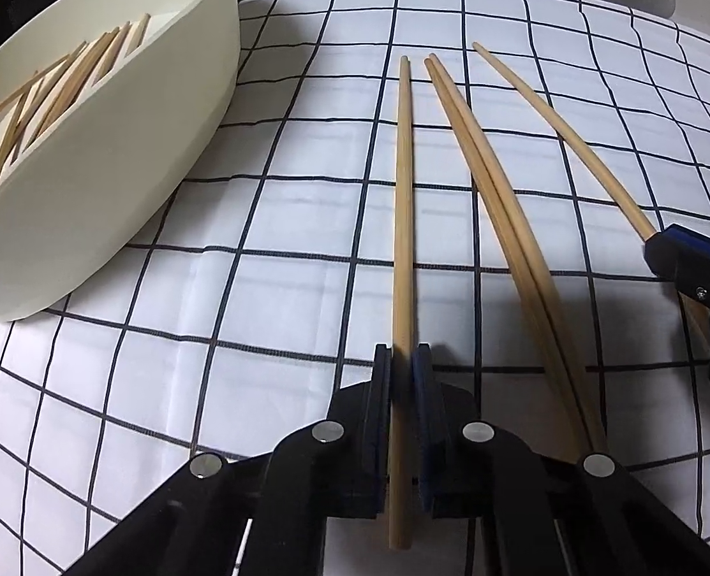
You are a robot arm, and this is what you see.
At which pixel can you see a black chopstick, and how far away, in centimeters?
not in view
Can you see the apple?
no
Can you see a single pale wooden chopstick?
yes
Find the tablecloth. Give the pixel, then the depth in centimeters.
624,150, 16.2 centimetres
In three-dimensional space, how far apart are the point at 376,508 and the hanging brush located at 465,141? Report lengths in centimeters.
not in the image
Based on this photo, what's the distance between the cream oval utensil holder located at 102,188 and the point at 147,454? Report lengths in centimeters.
9.8 centimetres
